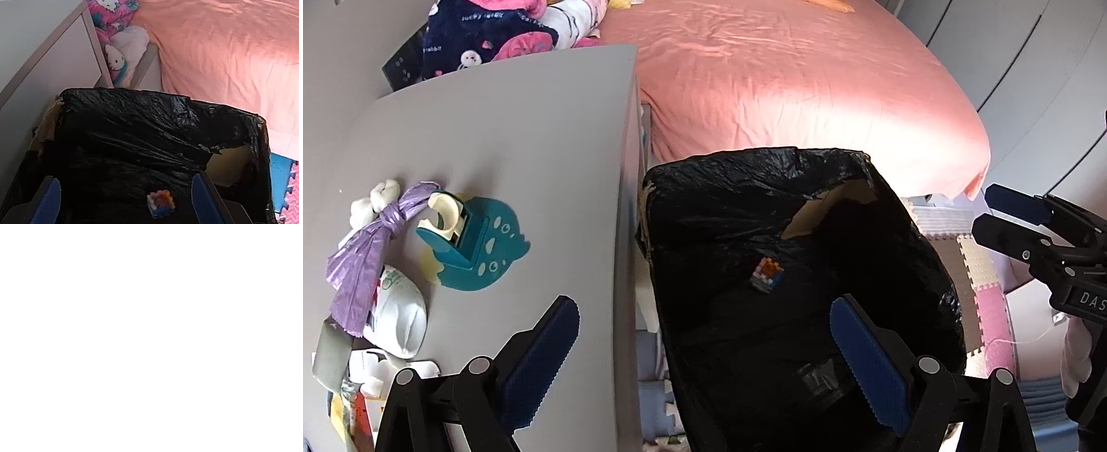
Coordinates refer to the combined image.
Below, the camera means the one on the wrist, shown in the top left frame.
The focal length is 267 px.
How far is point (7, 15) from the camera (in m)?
0.45
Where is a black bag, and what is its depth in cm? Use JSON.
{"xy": [161, 103], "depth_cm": 38.5}
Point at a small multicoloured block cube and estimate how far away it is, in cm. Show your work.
Location: (161, 203)
Endpoints: (147, 207), (173, 200)
Size in the image = sqrt((173 - 147)**2 + (207 - 200)**2) = 27 px
Physical size ~ 4.7 cm
Depth = focal length * physical size / size in the image = 267 * 4.7 / 27 = 46.5 cm
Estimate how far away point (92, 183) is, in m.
0.50
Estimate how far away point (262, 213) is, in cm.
25.3
